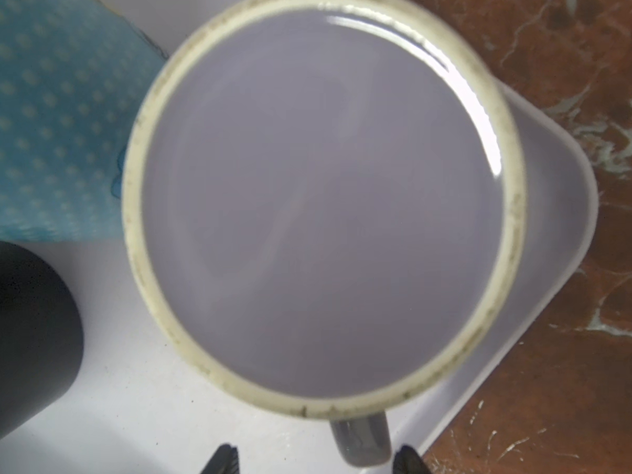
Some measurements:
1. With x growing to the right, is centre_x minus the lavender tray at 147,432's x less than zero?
no
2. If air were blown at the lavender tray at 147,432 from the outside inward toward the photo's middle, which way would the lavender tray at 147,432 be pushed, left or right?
right
